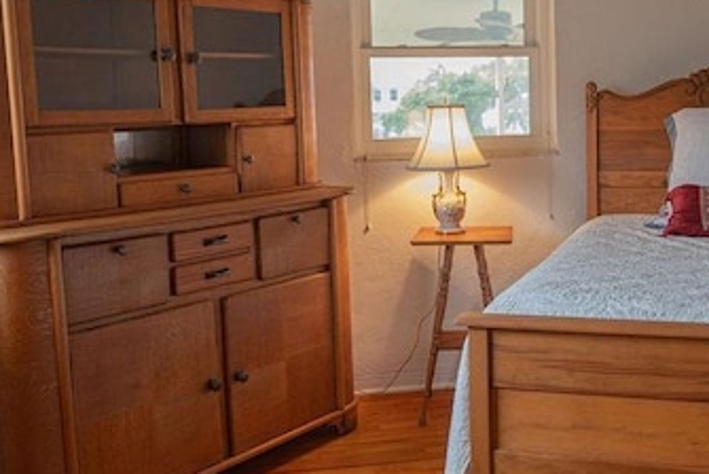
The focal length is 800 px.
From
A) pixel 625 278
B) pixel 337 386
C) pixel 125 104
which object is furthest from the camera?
pixel 337 386

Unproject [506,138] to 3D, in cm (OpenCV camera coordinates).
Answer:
(66, -43, 343)

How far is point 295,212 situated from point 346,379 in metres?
0.67

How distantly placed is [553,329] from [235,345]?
4.09 ft

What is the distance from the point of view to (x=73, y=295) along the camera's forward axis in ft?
7.57

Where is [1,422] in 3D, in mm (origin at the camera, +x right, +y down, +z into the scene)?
(-907, 477, 2286)

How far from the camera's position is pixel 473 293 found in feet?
11.4

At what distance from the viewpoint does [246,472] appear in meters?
2.86

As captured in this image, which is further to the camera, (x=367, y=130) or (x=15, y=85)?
(x=367, y=130)

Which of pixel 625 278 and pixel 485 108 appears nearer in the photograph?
pixel 625 278

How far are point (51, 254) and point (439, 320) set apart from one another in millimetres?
1485

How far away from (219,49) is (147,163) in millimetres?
472

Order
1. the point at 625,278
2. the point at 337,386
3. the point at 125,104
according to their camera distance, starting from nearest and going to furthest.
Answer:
the point at 625,278 < the point at 125,104 < the point at 337,386

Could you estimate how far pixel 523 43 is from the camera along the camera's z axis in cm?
339

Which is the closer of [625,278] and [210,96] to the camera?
[625,278]

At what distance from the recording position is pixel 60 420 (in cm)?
231

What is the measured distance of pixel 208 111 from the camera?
8.89 feet

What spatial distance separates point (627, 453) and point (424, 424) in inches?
56.2

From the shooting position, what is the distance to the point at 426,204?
3418 mm

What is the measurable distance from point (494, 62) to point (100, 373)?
1998mm

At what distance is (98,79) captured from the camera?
2.47 metres

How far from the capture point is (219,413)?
268 centimetres

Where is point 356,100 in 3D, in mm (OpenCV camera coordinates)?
(13, -574, 3378)
